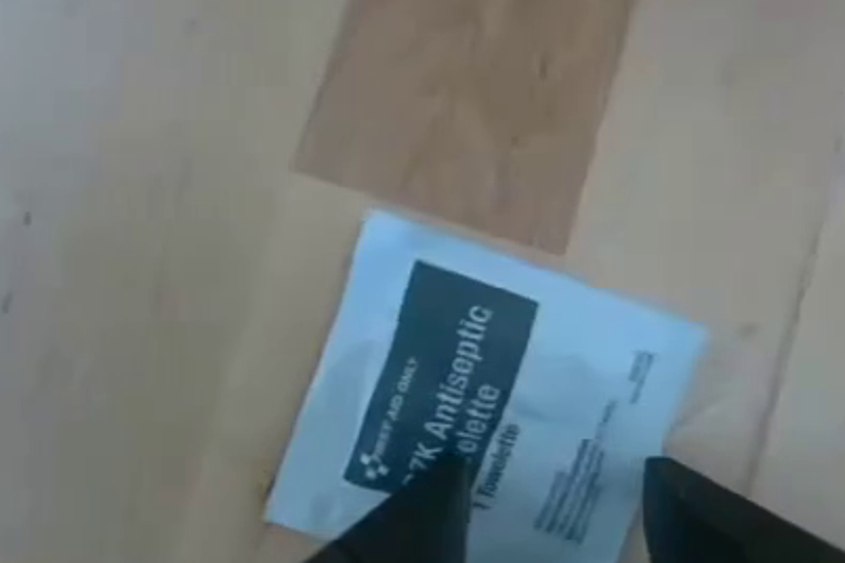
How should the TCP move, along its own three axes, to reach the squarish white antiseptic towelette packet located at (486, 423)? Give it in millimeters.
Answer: left 11, up 11, back 0
